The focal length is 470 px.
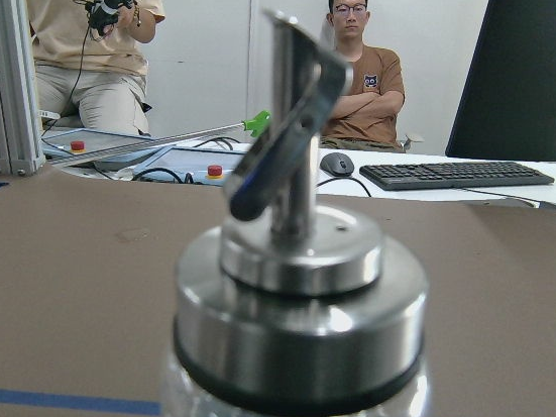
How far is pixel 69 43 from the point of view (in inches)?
62.14

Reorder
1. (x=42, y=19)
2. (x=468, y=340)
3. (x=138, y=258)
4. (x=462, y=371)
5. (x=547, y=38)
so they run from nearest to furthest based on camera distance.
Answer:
(x=462, y=371), (x=468, y=340), (x=138, y=258), (x=547, y=38), (x=42, y=19)

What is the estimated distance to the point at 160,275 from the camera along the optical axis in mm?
413

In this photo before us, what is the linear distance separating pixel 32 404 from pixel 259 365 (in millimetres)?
250

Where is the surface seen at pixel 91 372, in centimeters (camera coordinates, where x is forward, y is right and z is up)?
(29.6, -11.9, -10.4)

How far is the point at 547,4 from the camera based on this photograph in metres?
0.65

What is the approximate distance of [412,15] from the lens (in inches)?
90.95

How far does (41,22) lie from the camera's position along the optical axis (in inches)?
61.97

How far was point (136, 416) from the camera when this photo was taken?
0.866 feet

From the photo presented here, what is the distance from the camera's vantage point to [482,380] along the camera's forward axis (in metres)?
0.31

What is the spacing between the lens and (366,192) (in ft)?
3.18

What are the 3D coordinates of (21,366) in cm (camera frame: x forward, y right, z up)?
(29.7, -16.4, -10.1)

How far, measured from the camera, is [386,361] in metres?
0.08

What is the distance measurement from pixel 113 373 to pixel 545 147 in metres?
0.73

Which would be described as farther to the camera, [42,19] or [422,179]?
[42,19]

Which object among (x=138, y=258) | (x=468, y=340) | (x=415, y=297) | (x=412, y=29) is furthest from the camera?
(x=412, y=29)

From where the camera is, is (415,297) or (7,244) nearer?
(415,297)

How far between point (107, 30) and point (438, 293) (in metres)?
1.49

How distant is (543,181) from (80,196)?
40.19 inches

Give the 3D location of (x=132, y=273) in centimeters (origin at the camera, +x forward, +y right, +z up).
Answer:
(41.4, -12.9, -5.7)

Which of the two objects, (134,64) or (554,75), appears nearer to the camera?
(554,75)

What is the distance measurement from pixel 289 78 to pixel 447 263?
1.413ft

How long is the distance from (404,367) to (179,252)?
38.9cm
